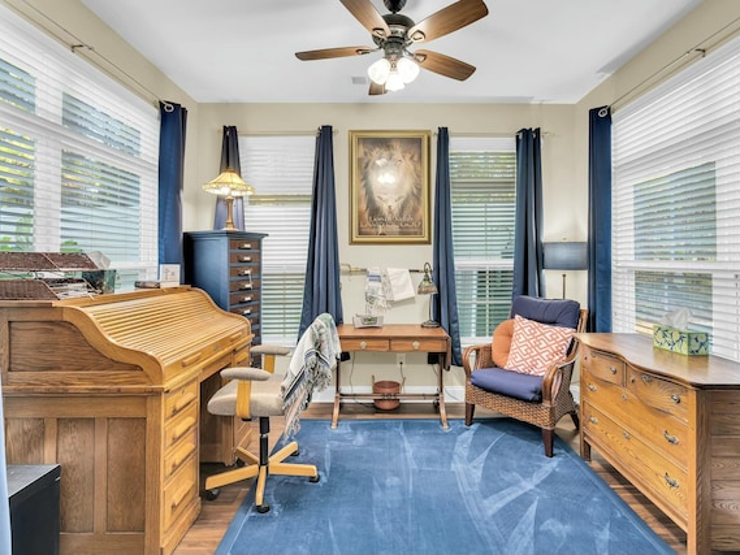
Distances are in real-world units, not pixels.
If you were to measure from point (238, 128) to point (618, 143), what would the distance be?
3324 millimetres

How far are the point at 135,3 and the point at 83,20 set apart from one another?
14.0 inches

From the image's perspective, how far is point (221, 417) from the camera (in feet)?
8.29

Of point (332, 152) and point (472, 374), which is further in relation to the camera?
point (332, 152)

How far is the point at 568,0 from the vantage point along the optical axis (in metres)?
2.21

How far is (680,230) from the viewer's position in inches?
97.3

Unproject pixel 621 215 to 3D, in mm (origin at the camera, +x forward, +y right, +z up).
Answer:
(3099, 2046, 508)

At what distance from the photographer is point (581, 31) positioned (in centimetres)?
251

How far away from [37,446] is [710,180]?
146 inches

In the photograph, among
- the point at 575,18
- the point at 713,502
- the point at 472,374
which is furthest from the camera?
the point at 472,374

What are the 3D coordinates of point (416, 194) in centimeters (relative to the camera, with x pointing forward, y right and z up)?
(363, 44, 78)

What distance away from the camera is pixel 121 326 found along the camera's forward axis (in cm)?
184

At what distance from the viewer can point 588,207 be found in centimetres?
325

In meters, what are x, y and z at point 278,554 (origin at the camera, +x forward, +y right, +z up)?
(1.76, -0.40, -1.24)

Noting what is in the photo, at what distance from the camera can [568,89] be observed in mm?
3327

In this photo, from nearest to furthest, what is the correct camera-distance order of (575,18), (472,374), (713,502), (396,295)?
(713,502) < (575,18) < (472,374) < (396,295)

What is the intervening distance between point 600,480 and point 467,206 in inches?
94.2

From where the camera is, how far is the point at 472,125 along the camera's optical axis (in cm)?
364

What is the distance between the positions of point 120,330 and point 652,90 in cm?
359

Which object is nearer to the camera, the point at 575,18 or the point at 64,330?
the point at 64,330

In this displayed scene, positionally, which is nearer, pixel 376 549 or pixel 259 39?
pixel 376 549

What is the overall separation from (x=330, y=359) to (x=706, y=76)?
2.79m

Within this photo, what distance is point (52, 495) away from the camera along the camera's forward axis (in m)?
1.51
